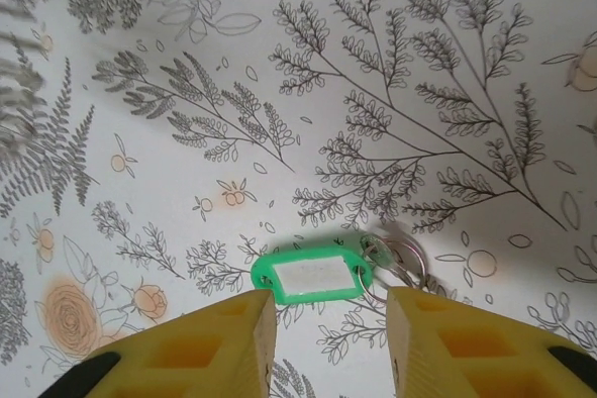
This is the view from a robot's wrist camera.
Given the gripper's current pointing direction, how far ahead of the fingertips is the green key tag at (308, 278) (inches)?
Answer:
1.7 in forward.
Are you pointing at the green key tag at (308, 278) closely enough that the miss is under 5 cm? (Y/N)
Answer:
Y.
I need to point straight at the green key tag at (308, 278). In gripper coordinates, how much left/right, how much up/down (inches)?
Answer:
0.3 in left / 1.3 in down.
